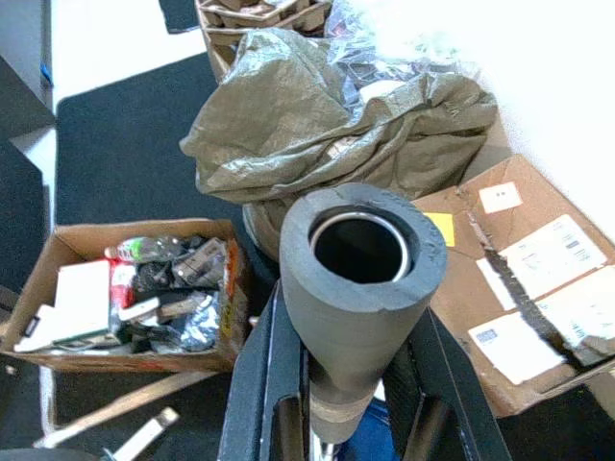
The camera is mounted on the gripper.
pixel (528, 321) vs pixel (283, 109) farther: Pixel (283, 109)
pixel (136, 304)-pixel (338, 110) closer to camera: Pixel (338, 110)
range to pixel (258, 113): 71.9 cm
pixel (537, 120) camera distance: 65.6 cm
camera range to pixel (597, 36): 50.9 cm
d(pixel (258, 113), pixel (537, 120)): 49.7 cm
pixel (528, 321) distance from pixel (136, 304): 80.3 cm
